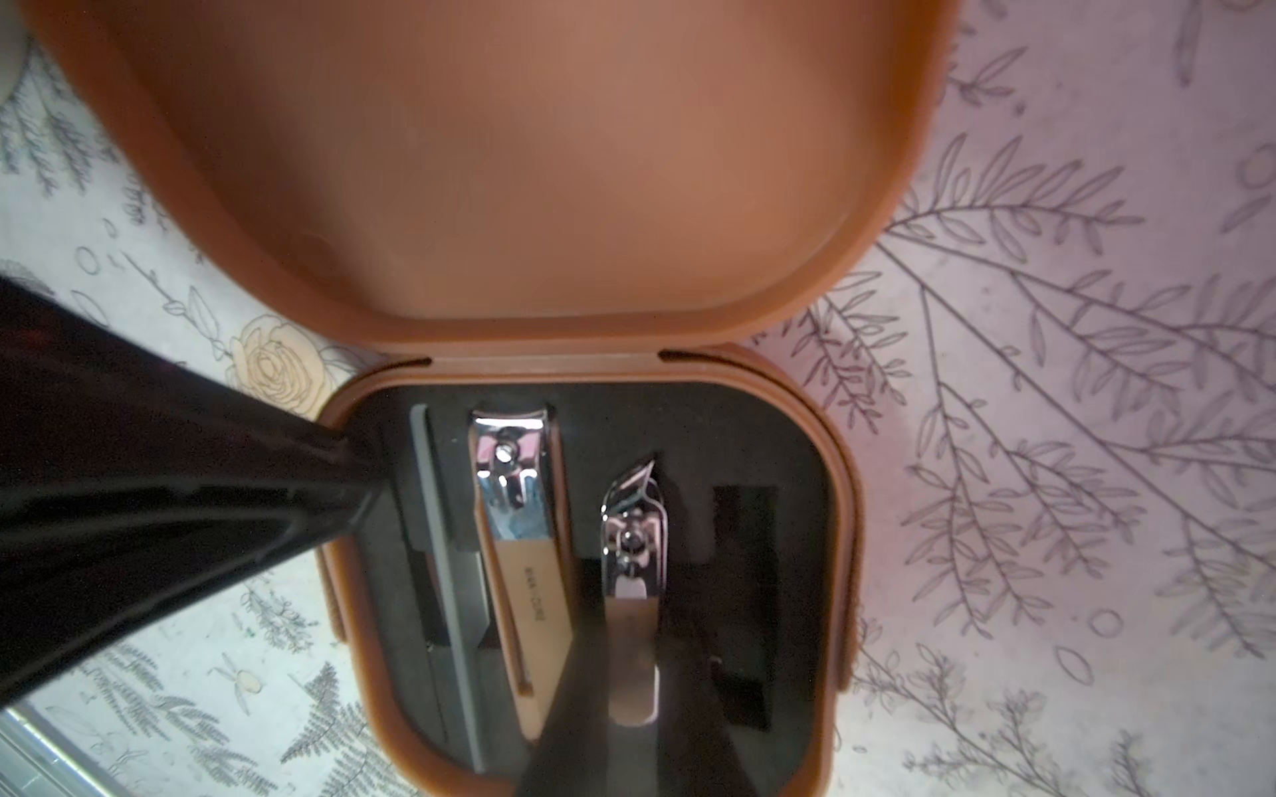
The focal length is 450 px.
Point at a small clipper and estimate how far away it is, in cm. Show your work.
Location: (635, 521)
Opposite edges: (634, 468), (634, 726)
Span in pixels = 726 - 468 = 258 px
Real span ~ 5.4 cm
Depth = focal length * real span / span in pixels = 450 * 5.4 / 258 = 9.4 cm
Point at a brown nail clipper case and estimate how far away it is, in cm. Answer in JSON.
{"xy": [542, 194], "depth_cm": 7.4}
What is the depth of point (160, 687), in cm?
14.9
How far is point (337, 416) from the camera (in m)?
0.088
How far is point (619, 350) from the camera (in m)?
0.076
